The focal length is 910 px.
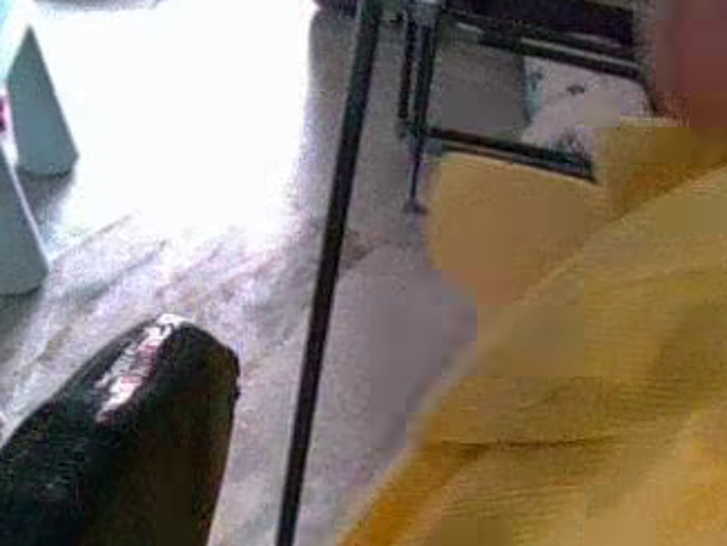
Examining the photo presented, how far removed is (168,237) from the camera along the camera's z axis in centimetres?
120.1

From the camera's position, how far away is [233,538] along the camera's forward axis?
34.81 inches

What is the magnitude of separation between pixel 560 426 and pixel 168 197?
119.1 centimetres

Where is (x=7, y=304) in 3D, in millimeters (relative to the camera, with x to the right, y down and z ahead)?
(-415, 38, 1087)

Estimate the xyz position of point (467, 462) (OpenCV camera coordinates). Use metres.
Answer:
(0.013, 0.024, 0.112)

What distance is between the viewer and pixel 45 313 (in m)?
1.083

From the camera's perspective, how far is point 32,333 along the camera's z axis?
1059 mm

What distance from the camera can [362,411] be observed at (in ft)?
3.279

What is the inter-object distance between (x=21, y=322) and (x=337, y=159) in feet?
1.762

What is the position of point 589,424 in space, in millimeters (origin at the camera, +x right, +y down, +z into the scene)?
(29, 19, 111)

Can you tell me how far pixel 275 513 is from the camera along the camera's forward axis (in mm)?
904

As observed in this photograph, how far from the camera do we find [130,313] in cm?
109.3

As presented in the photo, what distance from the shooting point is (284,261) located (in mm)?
1179

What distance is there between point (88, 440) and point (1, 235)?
1043mm

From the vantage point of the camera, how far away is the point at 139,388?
0.269 feet
